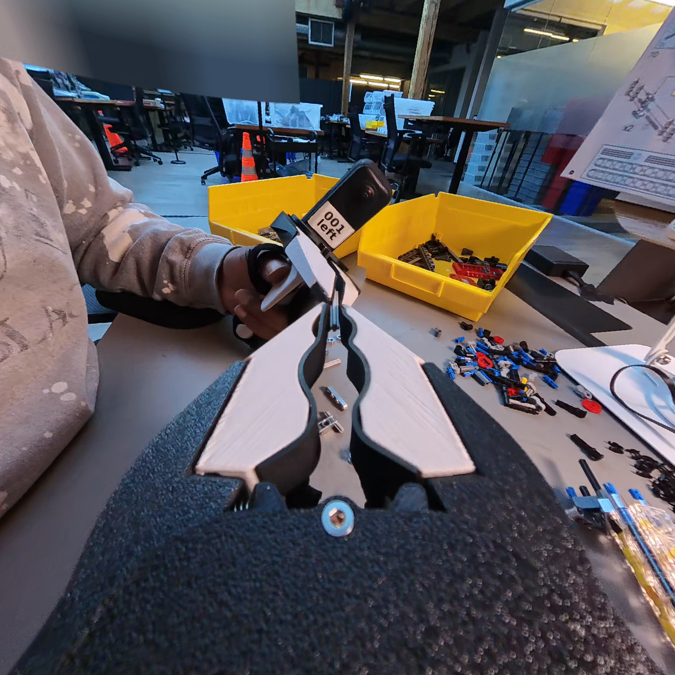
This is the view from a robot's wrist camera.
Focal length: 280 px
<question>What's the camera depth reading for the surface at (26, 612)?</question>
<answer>0.144 m</answer>
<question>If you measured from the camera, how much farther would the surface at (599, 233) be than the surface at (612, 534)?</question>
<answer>3.266 m</answer>
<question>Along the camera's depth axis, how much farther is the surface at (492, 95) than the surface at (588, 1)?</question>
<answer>1.262 m</answer>
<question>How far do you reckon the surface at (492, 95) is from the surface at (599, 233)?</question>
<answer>3.159 m</answer>
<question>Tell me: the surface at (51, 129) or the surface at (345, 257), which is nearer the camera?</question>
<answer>the surface at (51, 129)</answer>
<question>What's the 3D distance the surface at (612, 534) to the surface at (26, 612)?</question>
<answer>0.344 m</answer>
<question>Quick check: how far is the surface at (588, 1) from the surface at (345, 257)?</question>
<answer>5.880 m</answer>
